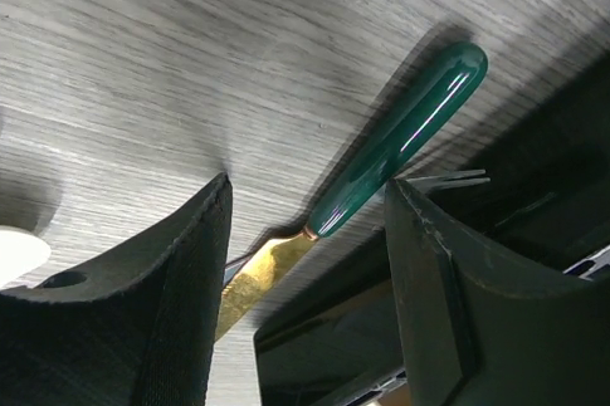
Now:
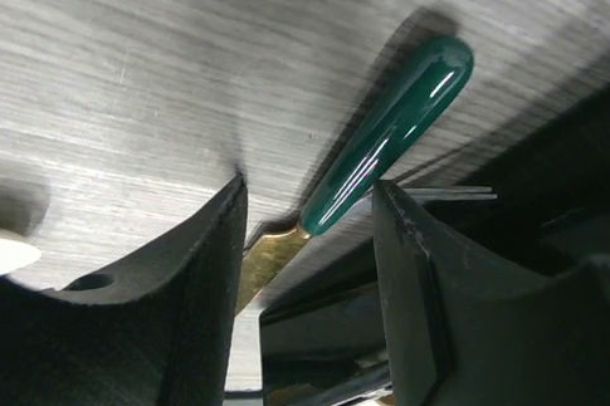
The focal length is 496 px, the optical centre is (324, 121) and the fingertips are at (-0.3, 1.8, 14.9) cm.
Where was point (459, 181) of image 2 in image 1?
[450, 175]
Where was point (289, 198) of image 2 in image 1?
[295, 195]
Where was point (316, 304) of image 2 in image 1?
[307, 324]
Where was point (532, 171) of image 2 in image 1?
[513, 162]
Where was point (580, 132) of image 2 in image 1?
[554, 122]
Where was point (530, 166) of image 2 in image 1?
[511, 157]
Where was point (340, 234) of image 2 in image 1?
[339, 236]
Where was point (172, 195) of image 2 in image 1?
[183, 191]
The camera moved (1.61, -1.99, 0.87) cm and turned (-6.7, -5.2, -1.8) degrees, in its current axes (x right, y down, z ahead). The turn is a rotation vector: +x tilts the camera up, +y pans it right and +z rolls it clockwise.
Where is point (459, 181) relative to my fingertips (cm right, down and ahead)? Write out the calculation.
In image 1: (450, 175)
Lens distortion: small
With the camera's turn undone = (450, 175) rotated by (6.7, 5.2, 1.8) degrees = (497, 122)
Parallax in y = 122 - 181 = -59 px
Pixels from centre = 122 - 121 = 1 px
Depth = (focal length * move down - pixels from centre * move ahead) / parallax = (496 * (-1.99) - 1 * 0.87) / (-59) = (-987.04 - 0.87) / (-59) = -987.91 / (-59) = 16.7 cm
Right of the camera = (x - centre x) * depth / focal length = (459 - 324) * 16.7 / 496 = 4.5 cm
Down from the camera = (y - centre y) * depth / focal length = (181 - 121) * 16.7 / 496 = 2.0 cm
From the fingertips = (right, down, depth) - fingertips = (4.5, 2.0, 16.7) - (-0.3, 1.8, 14.9) = (4.8, 0.2, 1.8) cm
Between the fingers? maybe
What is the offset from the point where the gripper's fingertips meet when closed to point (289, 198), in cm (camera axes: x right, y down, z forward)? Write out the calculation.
In image 1: (295, 195)
Lens distortion: small
With the camera's turn undone = (295, 195) rotated by (6.7, 5.2, 1.8) degrees = (339, 136)
Parallax in y = 136 - 198 = -62 px
Pixels from centre = 136 - 121 = 15 px
Depth = (focal length * move down - pixels from centre * move ahead) / parallax = (496 * (-1.99) - 15 * 0.87) / (-62) = (-987.04 - 13.05) / (-62) = -1000.09 / (-62) = 16.1 cm
Right of the camera = (x - centre x) * depth / focal length = (289 - 324) * 16.1 / 496 = -1.1 cm
Down from the camera = (y - centre y) * depth / focal length = (198 - 121) * 16.1 / 496 = 2.5 cm
From the fingertips = (right, down, depth) - fingertips = (-1.1, 2.5, 16.1) - (-0.3, 1.8, 14.9) = (-0.8, 0.7, 1.2) cm
Between the fingers? maybe
